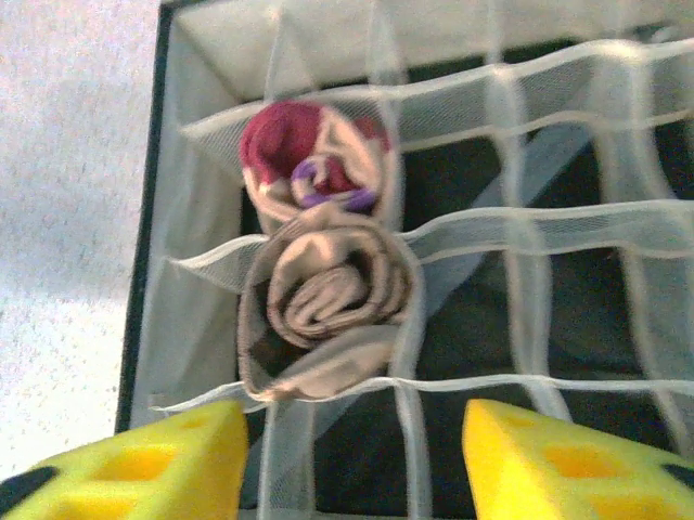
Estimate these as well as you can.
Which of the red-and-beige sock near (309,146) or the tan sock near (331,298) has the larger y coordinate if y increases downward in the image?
The tan sock.
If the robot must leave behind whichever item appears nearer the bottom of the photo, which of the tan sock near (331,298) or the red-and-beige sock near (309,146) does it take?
The red-and-beige sock.
